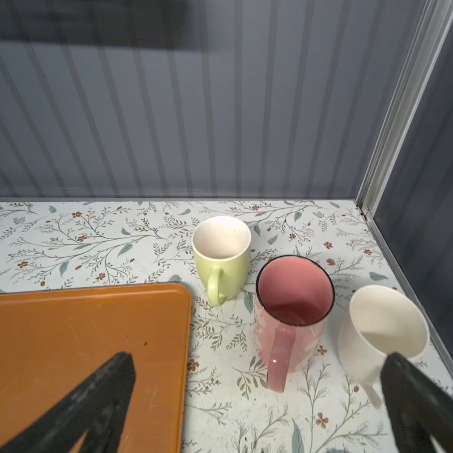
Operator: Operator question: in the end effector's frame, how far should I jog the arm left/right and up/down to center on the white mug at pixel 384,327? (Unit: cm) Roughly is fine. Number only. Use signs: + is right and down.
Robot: (16, 17)
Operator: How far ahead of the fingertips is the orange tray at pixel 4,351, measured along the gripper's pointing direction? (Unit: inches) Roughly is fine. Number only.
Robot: 6
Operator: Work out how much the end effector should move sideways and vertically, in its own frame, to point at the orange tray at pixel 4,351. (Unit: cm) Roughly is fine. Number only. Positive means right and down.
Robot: (-33, 19)
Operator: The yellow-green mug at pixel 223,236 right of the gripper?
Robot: No.
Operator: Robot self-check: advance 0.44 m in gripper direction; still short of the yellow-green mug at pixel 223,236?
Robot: No.
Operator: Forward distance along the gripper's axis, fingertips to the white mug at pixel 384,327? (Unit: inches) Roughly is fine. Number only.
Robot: 7
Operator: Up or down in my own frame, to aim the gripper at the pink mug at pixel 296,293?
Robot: down
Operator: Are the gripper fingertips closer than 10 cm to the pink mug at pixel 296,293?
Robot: No.
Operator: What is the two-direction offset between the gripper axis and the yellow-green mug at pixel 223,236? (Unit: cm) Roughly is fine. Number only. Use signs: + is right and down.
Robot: (-6, 11)
